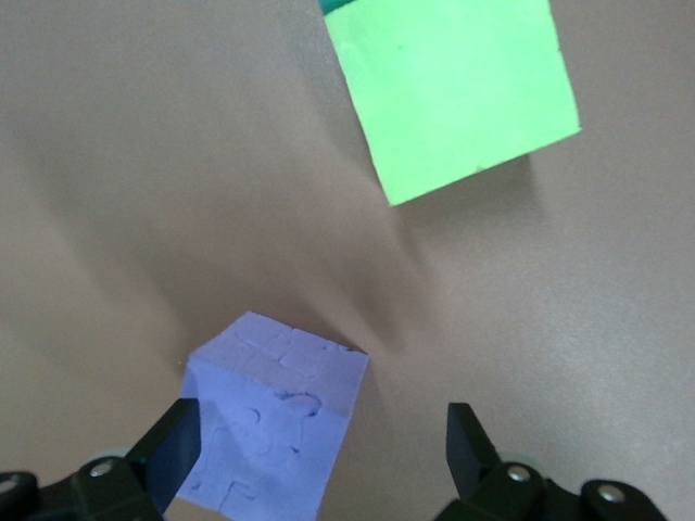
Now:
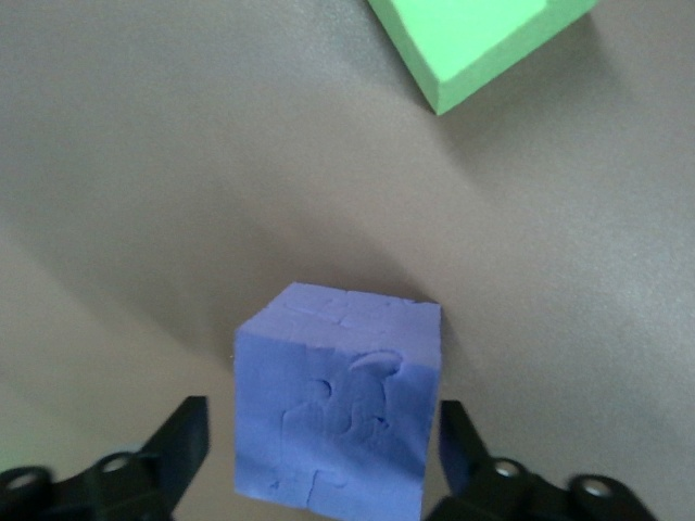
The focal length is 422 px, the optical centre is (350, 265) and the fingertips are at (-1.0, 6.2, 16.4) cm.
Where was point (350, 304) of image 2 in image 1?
[292, 342]
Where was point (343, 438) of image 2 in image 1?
[261, 459]
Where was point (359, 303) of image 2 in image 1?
[301, 343]
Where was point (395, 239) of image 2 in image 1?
[342, 294]
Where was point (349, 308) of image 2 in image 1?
[290, 347]
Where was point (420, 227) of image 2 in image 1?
[364, 289]
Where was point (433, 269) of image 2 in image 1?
[368, 325]
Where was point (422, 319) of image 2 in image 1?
[349, 368]
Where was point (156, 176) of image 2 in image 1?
[146, 193]
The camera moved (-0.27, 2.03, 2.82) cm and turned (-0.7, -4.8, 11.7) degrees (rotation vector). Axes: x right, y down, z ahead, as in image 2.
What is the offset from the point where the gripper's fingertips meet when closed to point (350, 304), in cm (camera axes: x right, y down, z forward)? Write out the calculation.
Same point in image 1: (292, 342)
Lens distortion: small
With the camera's turn undone = (292, 342) rotated by (0.7, 4.8, -11.7) degrees = (344, 343)
Disparity in y = 343 - 304 = 39 px
Pixels from centre = 343 - 265 = 78 px
Depth = (focal length × move down - pixels from centre × move ahead) / disparity = (422 × 2.03 - 78 × 2.82) / 39 = (856.66 - 219.96) / 39 = 636.7 / 39 = 16.3 cm
Right of the camera = (x - centre x) × depth / focal length = (350 - 350) × 16.3 / 422 = 0.0 cm
Down from the camera = (y - centre y) × depth / focal length = (304 - 265) × 16.3 / 422 = 1.5 cm
Offset = (right, down, depth) - fingertips = (0.0, 1.5, 16.3) - (-1.0, 6.2, 16.4) = (1.0, -4.7, -0.1) cm
Between the fingers? no
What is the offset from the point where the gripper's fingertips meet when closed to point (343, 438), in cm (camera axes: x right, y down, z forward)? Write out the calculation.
Same point in image 1: (261, 459)
Lens distortion: small
With the camera's turn undone = (261, 459) rotated by (0.7, 4.8, -11.7) degrees = (337, 461)
Disparity in y = 461 - 438 = 23 px
Pixels from centre = 461 - 265 = 196 px
Depth = (focal length × move down - pixels from centre × move ahead) / disparity = (422 × 2.03 - 196 × 2.82) / 23 = (856.66 - 552.72) / 23 = 303.94 / 23 = 13.2 cm
Right of the camera = (x - centre x) × depth / focal length = (343 - 350) × 13.2 / 422 = -0.2 cm
Down from the camera = (y - centre y) × depth / focal length = (438 - 265) × 13.2 / 422 = 5.4 cm
Offset = (right, down, depth) - fingertips = (-0.2, 5.4, 13.2) - (-1.0, 6.2, 16.4) = (0.8, -0.8, -3.2) cm
Between the fingers? maybe
